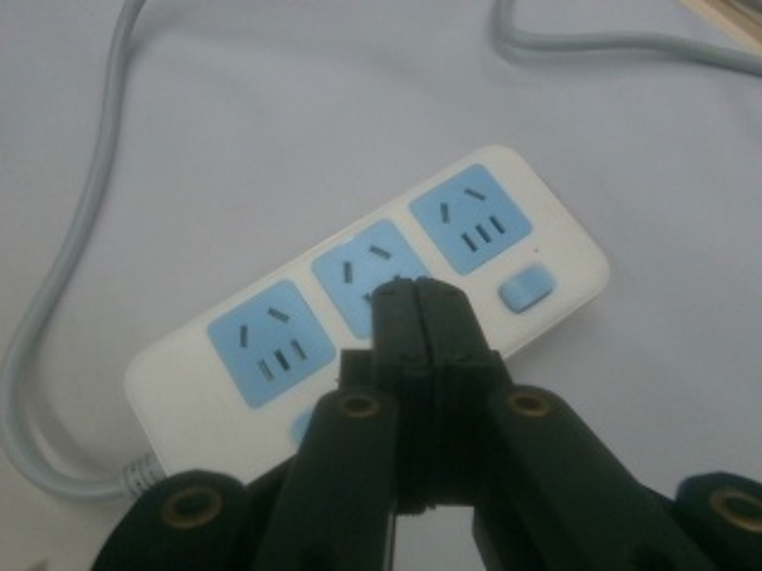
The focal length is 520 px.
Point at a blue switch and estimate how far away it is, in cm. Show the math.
Location: (527, 286)
Endpoints: (506, 301), (549, 272)
Apparent size = √((549 − 506)² + (301 − 272)²) = 52 px
Physical size ≈ 1.9 cm
Distance = focal length × physical size / apparent size = 520 × 1.9 / 52 = 19.0 cm
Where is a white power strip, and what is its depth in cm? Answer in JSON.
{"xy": [479, 231], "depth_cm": 18.7}
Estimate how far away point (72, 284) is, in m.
0.21
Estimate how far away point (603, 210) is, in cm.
22.1
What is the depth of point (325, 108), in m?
0.24
